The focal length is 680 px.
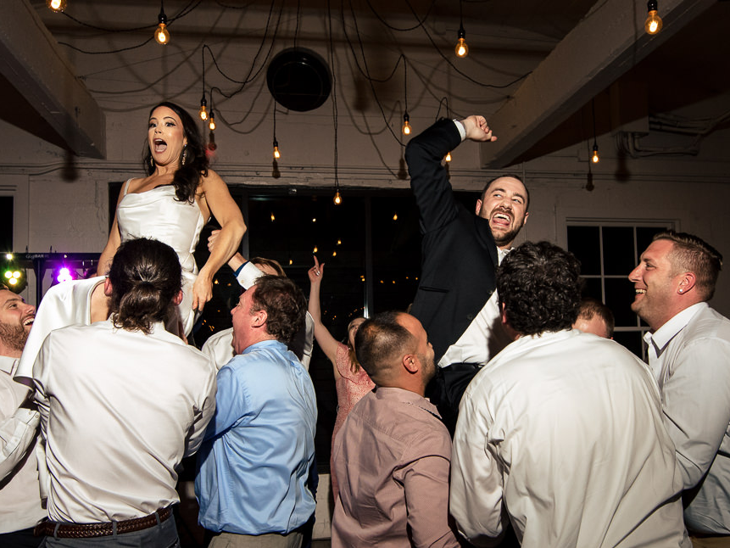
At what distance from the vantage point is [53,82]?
5199 millimetres

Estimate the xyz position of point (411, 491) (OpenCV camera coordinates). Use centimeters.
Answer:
(13, 62, 188)

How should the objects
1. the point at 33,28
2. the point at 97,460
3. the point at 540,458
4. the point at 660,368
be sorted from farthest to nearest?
the point at 33,28 → the point at 660,368 → the point at 97,460 → the point at 540,458

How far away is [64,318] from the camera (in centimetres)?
229

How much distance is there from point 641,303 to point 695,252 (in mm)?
259

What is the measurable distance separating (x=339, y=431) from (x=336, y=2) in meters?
5.63

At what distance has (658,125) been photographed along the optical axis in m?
7.25

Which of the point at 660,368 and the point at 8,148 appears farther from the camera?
the point at 8,148

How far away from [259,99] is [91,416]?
5.51 m

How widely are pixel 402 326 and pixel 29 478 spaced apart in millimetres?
1305

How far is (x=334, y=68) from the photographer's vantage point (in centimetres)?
708

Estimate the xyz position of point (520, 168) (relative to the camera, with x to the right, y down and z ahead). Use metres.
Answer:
(1.64, -1.10, 7.16)

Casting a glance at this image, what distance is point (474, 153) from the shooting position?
7.11 m

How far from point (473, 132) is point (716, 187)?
20.1ft

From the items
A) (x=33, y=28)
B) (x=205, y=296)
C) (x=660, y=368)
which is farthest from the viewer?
(x=33, y=28)

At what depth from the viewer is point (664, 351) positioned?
7.28 feet

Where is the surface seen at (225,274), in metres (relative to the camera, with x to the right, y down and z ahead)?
(-1.47, 0.02, 7.26)

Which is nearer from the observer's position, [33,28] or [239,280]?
[239,280]

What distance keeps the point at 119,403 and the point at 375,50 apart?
593cm

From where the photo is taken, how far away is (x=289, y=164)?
683cm

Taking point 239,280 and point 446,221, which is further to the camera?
point 239,280

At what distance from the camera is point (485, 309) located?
2401 mm

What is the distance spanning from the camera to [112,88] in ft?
22.2
